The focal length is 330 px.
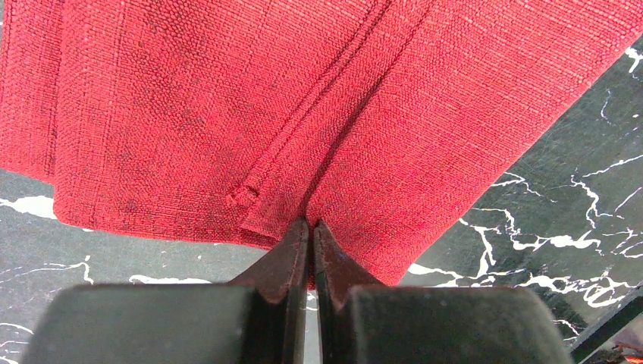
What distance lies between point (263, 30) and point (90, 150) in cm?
6.6

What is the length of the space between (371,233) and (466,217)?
2.23 inches

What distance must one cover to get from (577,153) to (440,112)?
8.6 cm

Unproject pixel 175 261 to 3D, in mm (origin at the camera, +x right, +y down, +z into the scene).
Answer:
(-67, 36, 156)

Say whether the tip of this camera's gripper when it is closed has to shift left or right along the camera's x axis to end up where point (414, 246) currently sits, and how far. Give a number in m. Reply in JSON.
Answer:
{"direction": "right", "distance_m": 0.047}

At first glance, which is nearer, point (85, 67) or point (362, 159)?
point (85, 67)

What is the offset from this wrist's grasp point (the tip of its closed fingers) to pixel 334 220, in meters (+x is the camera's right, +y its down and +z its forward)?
(0.010, -0.003, -0.010)

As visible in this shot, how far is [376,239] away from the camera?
144 millimetres

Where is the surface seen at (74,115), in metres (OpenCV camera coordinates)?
(-0.073, -0.021, 0.098)

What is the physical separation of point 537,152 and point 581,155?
0.081 ft

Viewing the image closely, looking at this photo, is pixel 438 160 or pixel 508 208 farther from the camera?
pixel 508 208

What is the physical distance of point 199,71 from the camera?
0.101 meters

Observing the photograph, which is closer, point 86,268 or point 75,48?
point 75,48

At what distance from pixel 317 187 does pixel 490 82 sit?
7.3cm

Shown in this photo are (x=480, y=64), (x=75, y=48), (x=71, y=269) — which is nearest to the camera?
(x=75, y=48)

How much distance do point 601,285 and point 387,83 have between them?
0.221 m

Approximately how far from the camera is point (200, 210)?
5.00 inches

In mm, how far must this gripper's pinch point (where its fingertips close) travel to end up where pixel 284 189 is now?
27

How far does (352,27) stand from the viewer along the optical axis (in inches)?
4.10

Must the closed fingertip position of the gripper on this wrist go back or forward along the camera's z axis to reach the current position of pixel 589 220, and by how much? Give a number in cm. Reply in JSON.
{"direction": "forward", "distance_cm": 3.0}

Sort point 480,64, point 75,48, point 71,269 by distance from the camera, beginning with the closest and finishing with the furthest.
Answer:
1. point 75,48
2. point 480,64
3. point 71,269

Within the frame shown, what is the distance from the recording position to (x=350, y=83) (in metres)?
0.112

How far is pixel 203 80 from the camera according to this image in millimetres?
102

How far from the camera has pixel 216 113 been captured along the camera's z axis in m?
0.110

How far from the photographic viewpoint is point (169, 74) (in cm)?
9.8

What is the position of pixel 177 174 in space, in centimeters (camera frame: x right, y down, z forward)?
(-4.9, -0.4, 11.7)

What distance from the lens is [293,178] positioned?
0.419 feet
